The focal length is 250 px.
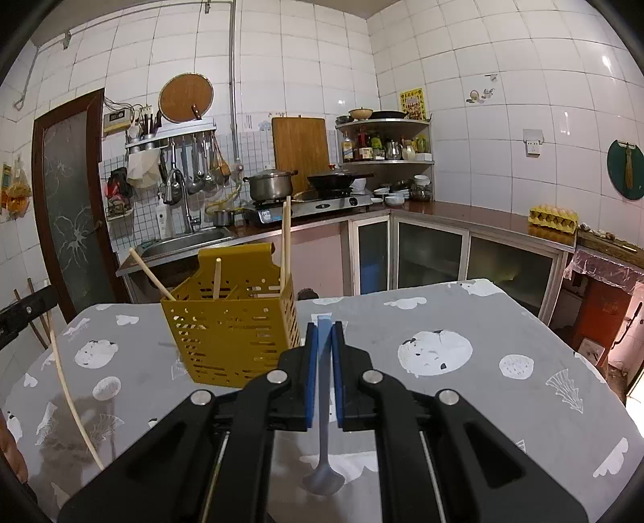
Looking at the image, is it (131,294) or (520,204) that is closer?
(131,294)

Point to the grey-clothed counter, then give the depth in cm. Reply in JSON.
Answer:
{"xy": [488, 396], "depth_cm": 21.6}

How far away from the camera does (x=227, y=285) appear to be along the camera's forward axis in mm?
317

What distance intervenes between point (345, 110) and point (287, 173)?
3.312 ft

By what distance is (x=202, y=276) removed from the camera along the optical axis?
1.026 feet

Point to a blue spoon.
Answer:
[322,443]

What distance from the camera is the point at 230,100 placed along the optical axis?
4.335 ft

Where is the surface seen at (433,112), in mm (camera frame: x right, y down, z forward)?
(860, -1179, 1532)

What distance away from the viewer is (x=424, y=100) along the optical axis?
1.54 meters

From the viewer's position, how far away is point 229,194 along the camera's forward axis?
1.49 metres

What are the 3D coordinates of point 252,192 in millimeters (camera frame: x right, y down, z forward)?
(-392, -401, 1305)

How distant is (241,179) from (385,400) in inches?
64.02

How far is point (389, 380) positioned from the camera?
73 millimetres

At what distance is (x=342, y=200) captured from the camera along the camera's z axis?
4.576 feet

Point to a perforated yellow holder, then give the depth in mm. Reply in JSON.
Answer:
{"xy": [230, 322], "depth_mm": 248}

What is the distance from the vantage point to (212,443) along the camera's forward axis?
0.05 metres

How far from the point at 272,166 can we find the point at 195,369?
1593 mm

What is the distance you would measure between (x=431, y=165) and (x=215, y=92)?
168.8 cm

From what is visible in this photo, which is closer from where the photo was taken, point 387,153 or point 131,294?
point 131,294

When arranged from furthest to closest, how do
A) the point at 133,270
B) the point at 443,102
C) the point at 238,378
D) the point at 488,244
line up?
the point at 443,102, the point at 488,244, the point at 133,270, the point at 238,378
